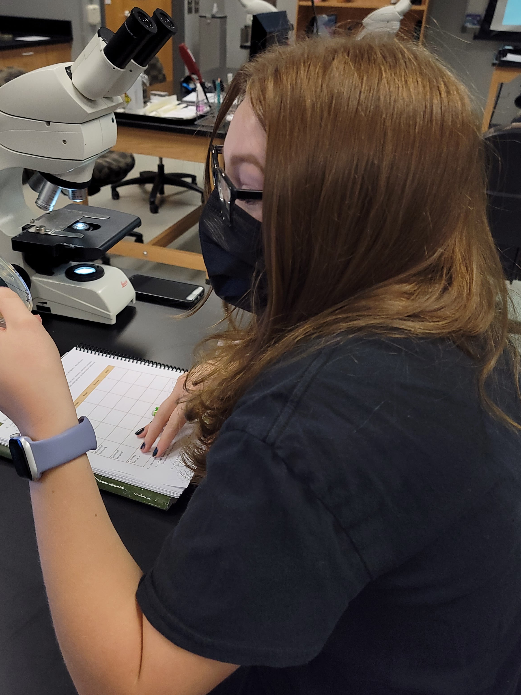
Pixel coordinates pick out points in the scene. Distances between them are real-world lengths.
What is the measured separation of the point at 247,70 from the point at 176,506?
525mm

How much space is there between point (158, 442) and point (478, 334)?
449 mm

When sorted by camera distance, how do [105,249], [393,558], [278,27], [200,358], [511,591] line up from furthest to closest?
[278,27], [105,249], [200,358], [511,591], [393,558]

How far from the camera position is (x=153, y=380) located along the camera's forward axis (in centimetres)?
95

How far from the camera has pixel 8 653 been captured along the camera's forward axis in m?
0.57

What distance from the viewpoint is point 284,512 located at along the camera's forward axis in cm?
43

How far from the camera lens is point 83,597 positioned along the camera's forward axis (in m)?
0.52

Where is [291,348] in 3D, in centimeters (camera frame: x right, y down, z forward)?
(3, 0, 54)

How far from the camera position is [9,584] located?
63cm

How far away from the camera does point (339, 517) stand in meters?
0.43

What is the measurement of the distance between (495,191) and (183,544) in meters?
2.04

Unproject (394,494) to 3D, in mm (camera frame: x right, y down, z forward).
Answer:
(100, 109, 442)

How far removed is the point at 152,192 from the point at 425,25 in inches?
77.5

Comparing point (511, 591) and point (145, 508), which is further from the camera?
point (145, 508)

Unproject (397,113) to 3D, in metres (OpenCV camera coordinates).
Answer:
(0.12, -0.20, 0.50)

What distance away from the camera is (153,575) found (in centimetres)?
48

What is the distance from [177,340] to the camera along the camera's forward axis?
3.63ft

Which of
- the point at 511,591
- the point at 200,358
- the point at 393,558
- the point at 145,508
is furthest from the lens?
the point at 200,358

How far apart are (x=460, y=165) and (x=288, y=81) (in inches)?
6.8

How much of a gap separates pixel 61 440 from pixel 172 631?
20cm

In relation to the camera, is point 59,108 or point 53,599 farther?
point 59,108

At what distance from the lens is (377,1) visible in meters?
4.95
